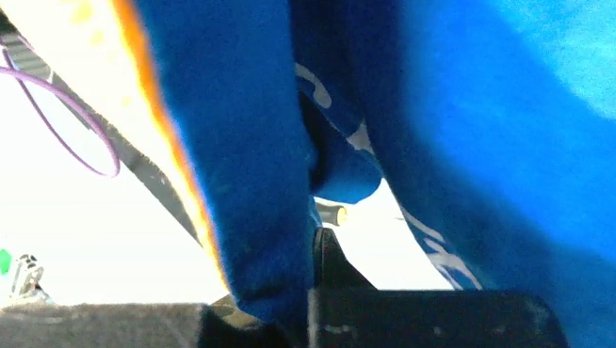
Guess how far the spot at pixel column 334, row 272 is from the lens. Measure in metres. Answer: 0.101 m
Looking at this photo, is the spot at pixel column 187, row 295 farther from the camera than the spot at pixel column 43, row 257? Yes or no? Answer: no
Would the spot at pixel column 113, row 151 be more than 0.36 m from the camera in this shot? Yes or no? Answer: yes
